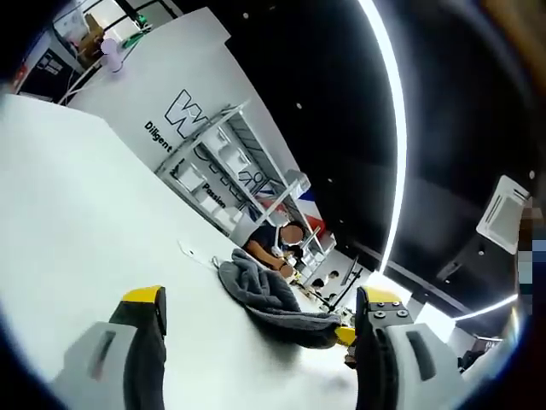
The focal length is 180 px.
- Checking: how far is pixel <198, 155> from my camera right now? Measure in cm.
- Depth: 241.9 centimetres.
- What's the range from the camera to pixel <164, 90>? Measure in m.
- Its depth is about 1.715 metres.
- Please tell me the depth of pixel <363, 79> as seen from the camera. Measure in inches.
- Roughly 56.2 inches from the viewpoint.
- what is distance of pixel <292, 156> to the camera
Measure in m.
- Close to 3.601 metres.
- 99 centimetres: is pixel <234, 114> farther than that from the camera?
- yes
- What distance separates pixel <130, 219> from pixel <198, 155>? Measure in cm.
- They're about 244.6 centimetres apart.
